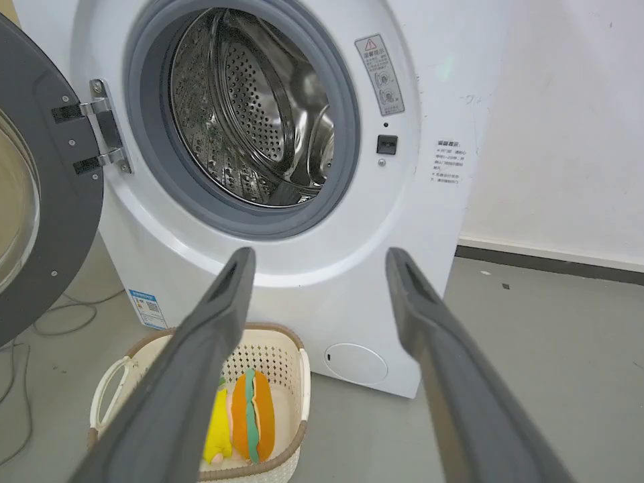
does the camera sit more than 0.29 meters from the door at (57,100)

yes

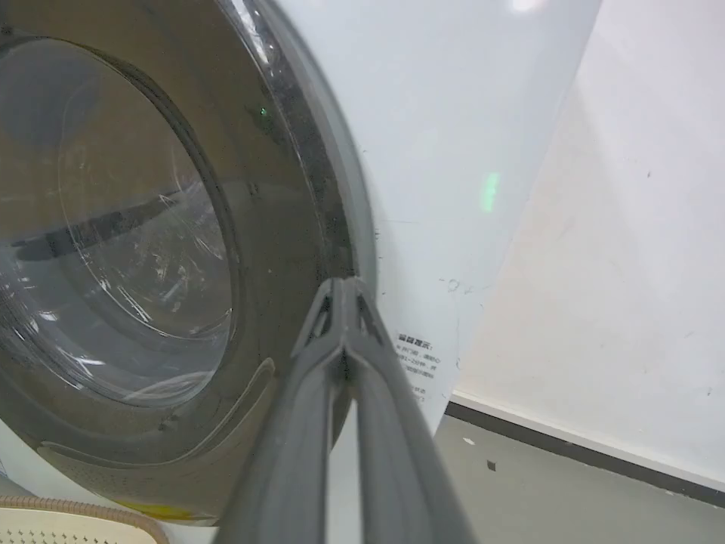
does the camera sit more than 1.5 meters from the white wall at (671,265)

no

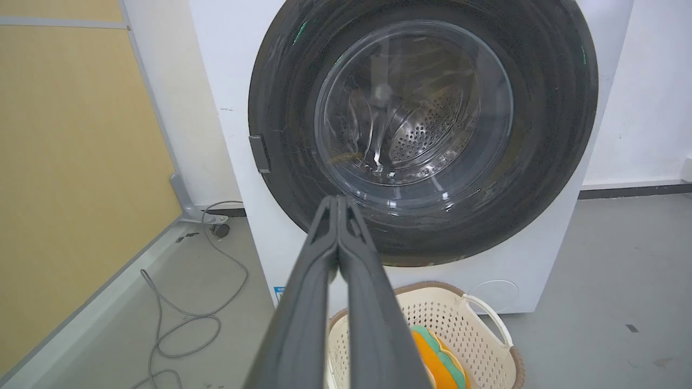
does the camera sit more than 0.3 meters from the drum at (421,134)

yes

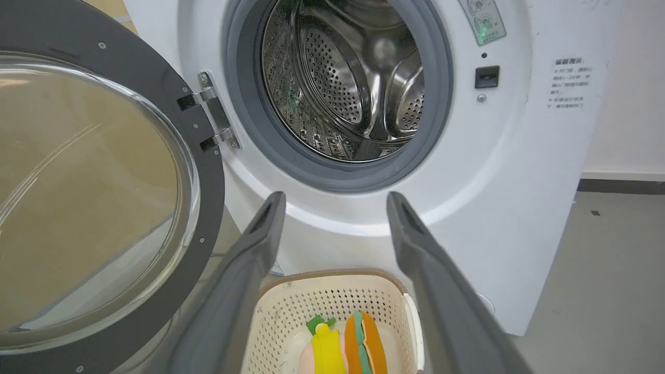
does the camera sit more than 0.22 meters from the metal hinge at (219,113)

yes

